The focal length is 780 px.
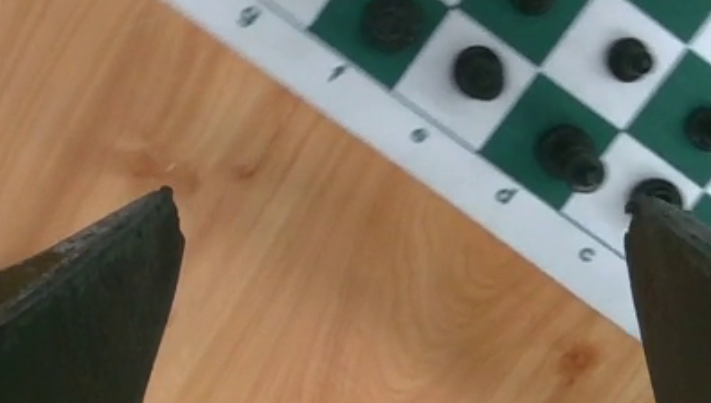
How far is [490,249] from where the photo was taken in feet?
0.93

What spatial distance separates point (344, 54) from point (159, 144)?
0.246 feet

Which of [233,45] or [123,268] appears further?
[233,45]

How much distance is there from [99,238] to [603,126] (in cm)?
19.9

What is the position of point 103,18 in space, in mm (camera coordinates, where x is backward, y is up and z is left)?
(-277, 65, 89)

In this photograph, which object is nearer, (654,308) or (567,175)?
(654,308)

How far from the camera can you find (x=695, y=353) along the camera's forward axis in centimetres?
11.4

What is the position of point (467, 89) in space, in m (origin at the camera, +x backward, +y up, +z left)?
(-0.266, 0.039, -0.039)

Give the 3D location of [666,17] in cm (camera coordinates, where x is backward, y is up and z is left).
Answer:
(-25.8, 6.4, -10.8)

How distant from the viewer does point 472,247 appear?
0.935 ft

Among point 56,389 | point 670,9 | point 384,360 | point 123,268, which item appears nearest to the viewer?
point 56,389

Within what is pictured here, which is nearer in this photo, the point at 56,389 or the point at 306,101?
the point at 56,389

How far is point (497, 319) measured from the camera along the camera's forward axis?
29.1cm

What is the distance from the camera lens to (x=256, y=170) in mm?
285

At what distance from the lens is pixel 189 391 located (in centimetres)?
30.8

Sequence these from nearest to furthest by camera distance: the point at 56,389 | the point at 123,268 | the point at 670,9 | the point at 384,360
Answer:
the point at 56,389, the point at 123,268, the point at 670,9, the point at 384,360

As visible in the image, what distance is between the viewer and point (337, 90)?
27.5 cm

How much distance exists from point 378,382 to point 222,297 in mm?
66

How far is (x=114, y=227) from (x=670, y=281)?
88mm

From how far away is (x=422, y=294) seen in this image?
0.29 metres

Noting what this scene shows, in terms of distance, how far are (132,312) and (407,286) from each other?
0.569 feet

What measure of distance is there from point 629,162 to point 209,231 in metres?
0.15

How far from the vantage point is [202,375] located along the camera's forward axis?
12.04 inches
